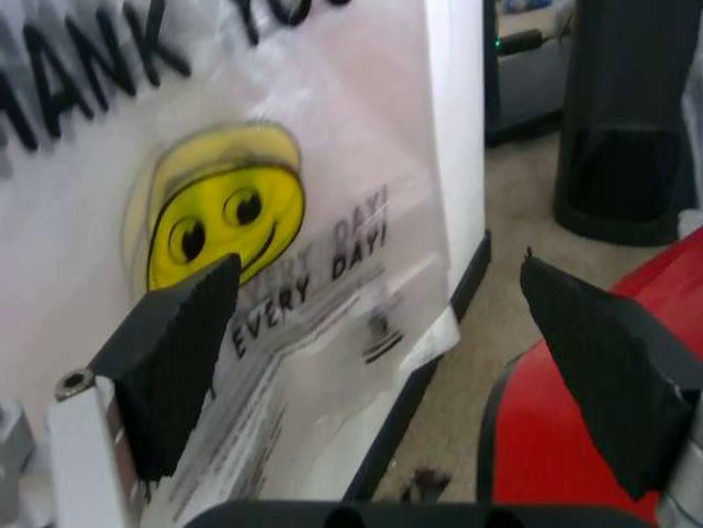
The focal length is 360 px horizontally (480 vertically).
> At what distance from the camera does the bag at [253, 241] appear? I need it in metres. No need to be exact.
0.22 m
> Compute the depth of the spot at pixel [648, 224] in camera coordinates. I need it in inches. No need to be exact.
24 in
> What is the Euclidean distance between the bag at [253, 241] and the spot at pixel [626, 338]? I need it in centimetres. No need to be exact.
19 cm
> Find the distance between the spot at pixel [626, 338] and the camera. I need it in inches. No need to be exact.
3 in
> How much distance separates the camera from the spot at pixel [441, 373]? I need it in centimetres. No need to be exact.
57 cm
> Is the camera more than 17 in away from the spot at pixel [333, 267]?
no
